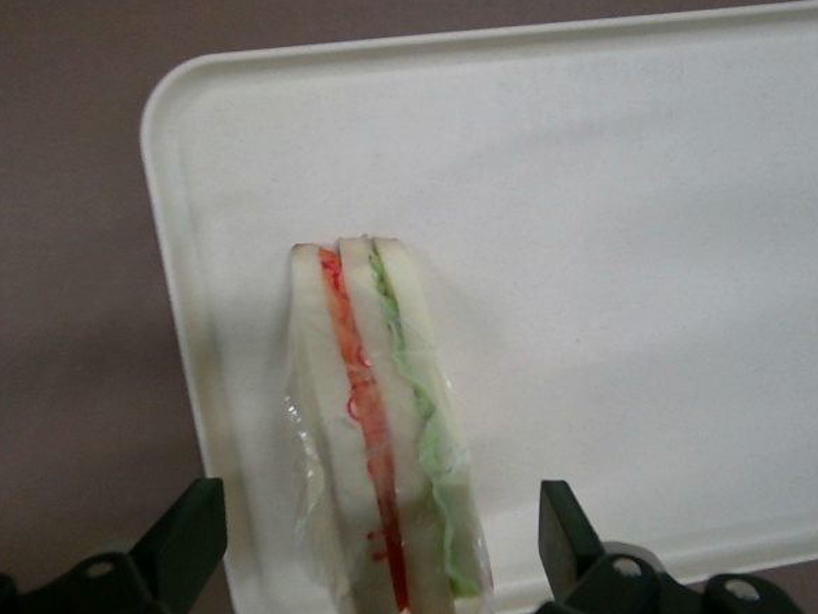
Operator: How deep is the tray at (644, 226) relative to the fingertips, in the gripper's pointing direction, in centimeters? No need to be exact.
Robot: Close to 10 centimeters.
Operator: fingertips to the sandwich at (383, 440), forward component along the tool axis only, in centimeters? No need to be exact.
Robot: Looks like 1 centimeter.
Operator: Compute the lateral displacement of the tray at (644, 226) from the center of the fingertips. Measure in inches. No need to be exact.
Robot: 4 inches right, approximately.
